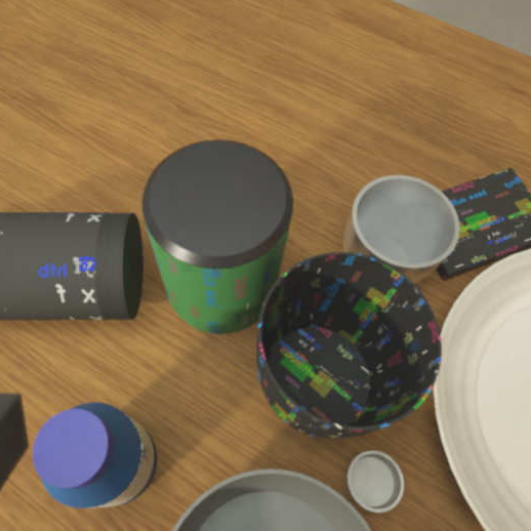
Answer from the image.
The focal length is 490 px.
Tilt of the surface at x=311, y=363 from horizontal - 0°
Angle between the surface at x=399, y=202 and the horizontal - 85°
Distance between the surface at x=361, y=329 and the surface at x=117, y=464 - 16cm
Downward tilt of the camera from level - 65°
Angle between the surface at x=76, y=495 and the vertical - 27°
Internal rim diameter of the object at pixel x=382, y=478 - 3cm
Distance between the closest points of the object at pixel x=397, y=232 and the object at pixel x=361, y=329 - 2cm
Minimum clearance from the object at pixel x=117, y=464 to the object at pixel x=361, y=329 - 6cm
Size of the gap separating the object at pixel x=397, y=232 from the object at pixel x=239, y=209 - 4cm
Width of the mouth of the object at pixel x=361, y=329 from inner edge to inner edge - 8cm
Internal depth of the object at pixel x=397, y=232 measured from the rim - 6cm
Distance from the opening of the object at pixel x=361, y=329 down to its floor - 9cm
